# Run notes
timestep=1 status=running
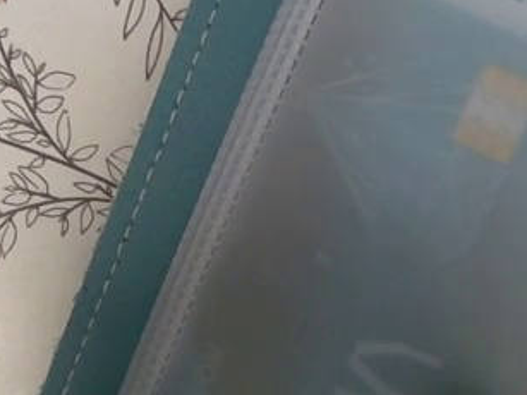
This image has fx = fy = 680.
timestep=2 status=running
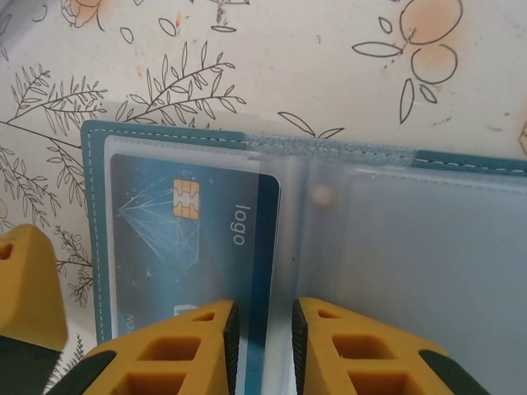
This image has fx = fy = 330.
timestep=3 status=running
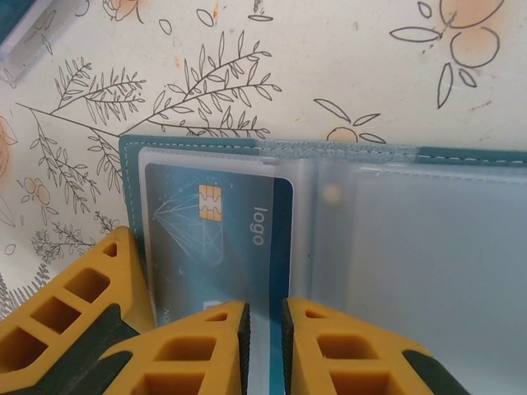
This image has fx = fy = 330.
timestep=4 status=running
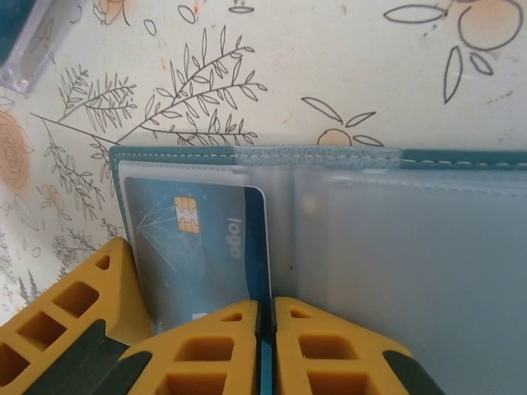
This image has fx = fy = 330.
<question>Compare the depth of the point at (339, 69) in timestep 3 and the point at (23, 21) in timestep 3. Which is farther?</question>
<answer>the point at (23, 21) in timestep 3</answer>
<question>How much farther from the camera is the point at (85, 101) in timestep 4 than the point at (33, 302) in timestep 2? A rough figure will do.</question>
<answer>0.03 m</answer>
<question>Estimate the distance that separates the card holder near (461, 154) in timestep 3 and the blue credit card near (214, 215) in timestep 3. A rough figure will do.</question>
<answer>0.07 m</answer>
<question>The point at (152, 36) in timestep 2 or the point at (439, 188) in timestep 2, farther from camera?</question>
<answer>the point at (152, 36) in timestep 2</answer>
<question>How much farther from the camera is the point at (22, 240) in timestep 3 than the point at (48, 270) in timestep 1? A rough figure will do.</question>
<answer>0.06 m</answer>
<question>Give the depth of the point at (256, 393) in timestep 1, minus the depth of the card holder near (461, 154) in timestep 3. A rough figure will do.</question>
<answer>0.02 m</answer>
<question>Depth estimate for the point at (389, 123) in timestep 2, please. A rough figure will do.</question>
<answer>0.08 m</answer>
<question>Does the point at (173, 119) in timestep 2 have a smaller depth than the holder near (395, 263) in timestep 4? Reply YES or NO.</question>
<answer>NO</answer>
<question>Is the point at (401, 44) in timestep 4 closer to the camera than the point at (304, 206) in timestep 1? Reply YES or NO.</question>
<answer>YES</answer>
